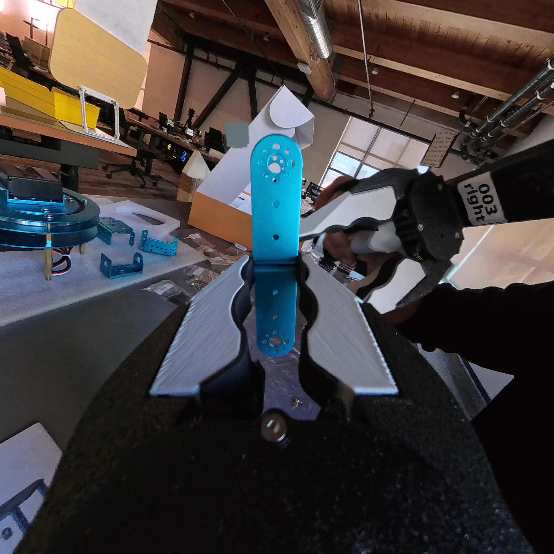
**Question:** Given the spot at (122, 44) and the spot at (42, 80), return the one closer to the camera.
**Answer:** The spot at (122, 44) is closer.

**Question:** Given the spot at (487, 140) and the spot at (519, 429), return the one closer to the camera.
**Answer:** The spot at (519, 429) is closer.

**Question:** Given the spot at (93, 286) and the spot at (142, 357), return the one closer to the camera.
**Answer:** The spot at (142, 357) is closer.

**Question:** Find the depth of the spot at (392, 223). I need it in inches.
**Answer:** 7.8 inches.

